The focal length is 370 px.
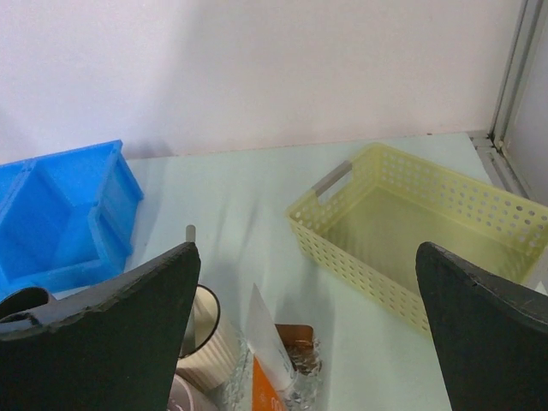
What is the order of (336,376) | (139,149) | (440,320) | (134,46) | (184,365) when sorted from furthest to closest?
(139,149) > (134,46) > (336,376) > (184,365) > (440,320)

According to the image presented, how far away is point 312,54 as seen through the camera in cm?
64.8

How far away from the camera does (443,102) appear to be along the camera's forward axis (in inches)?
26.82

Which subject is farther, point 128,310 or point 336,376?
point 336,376

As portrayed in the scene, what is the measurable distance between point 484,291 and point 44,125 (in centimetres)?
93.0

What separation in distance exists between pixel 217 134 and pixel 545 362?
767mm

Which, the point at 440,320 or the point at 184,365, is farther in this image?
the point at 184,365

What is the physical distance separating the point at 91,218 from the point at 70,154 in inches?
8.54

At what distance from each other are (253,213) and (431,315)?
0.498 metres

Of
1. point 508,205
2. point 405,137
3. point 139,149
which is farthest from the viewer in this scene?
point 139,149

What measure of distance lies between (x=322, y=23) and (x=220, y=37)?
0.583ft

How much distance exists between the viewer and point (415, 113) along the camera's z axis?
703mm

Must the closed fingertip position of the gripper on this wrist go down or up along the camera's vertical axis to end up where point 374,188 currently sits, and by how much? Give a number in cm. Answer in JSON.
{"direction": "up", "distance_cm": 4.6}

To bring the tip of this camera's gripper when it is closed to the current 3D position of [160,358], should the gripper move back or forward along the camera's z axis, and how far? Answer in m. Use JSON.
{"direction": "back", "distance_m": 0.034}

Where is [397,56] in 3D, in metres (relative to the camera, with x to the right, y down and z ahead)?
(0.218, -0.263, 0.631)

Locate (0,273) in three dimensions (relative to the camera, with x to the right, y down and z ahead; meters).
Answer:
(-0.367, 0.092, 0.527)

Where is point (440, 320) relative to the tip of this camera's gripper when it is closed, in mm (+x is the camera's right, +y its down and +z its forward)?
(43, 21, -31)

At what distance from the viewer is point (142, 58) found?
692 mm

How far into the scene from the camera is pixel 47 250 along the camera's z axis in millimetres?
630

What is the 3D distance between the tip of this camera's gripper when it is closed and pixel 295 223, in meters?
0.328

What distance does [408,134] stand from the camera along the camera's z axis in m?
0.737

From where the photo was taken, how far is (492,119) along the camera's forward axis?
0.691 meters

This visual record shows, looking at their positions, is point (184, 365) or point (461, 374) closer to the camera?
point (461, 374)

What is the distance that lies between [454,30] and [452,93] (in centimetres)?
11.8

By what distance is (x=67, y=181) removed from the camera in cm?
70.3

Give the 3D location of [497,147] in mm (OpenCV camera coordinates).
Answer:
(437, -113, 682)

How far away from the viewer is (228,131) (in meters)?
0.781
